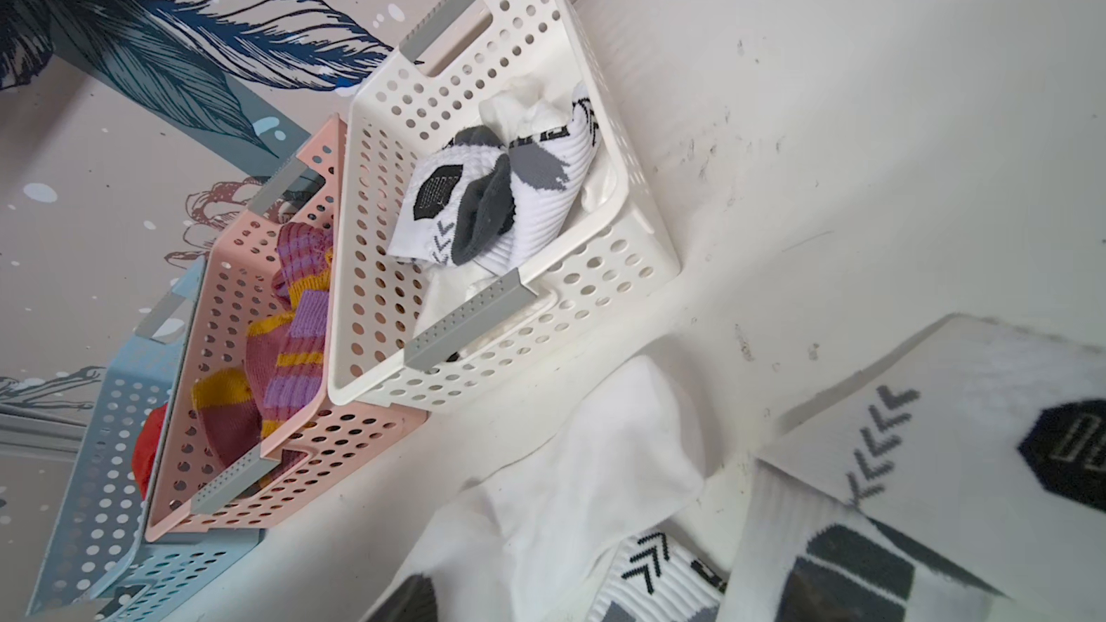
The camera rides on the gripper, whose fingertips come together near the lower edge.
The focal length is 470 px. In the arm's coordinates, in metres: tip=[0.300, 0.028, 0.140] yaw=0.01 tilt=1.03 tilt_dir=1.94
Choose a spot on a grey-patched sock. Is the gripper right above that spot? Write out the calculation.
Grey-patched sock: pixel (758, 568)
Spot straight below the gripper: (750, 595)
Offset right in the image: about 0.004 m
Offset up in the image: about 0.008 m
Image right, in the arm's axes = (cos(yaw), sin(yaw)) = (cos(0.01), sin(0.01)) = (1.000, 0.010)
Image up, in the arm's axes = (-sin(yaw), cos(yaw)) = (-0.010, 1.000)
Move = offset right * image right + offset up * image up = 0.004 * (1.000, 0.010) + 0.008 * (-0.010, 1.000) = (0.004, 0.008) m
New position = tip + move = (0.300, 0.028) + (0.004, 0.008) = (0.304, 0.036) m
Length of the move = sqrt(0.004^2 + 0.008^2) = 0.009 m
Lined up (within 0.02 m)? 0.009 < 0.02, so yes
